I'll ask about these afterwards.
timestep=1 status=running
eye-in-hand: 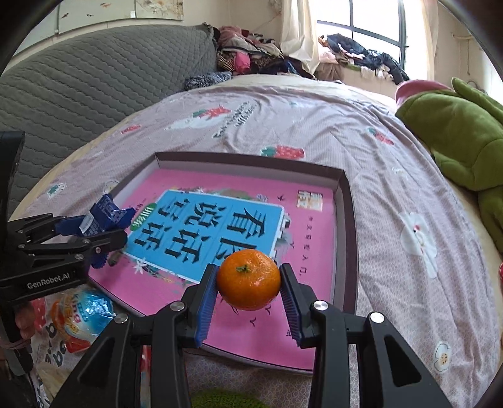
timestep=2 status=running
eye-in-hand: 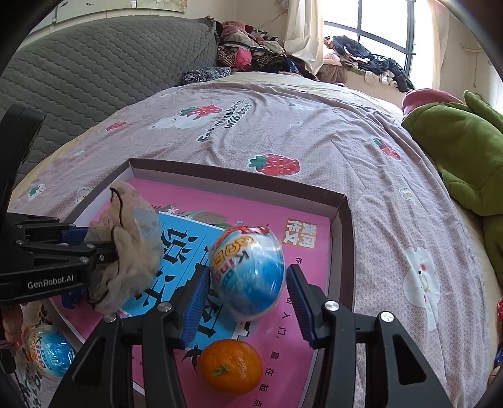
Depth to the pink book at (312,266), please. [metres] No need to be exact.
0.16 m.
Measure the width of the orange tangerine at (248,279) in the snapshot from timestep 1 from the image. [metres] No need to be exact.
0.04 m.
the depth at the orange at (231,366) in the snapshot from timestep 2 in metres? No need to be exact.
0.08 m.
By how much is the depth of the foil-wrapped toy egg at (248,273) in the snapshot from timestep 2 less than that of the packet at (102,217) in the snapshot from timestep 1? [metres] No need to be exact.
0.05 m.
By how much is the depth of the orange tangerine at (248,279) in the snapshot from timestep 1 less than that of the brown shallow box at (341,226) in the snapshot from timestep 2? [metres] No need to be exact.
0.07 m.
